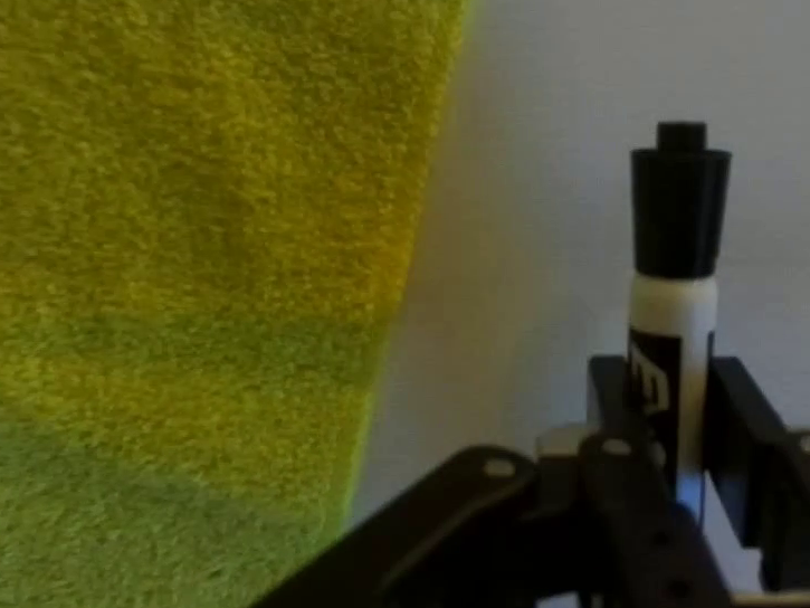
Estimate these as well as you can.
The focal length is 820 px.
(1) Need the black-capped marker at 678,217's length. (Unit: metres) Leave out the unit.
Solution: 0.061
(2) In the real world, how wide is the black-capped marker at 678,217 (metres)? Leave out the unit.
Solution: 0.016
(3) I want to know how far the black-capped marker at 678,217 is from the yellow-green towel at 81,172. (Unit: metres) Leave out the unit.
Solution: 0.125
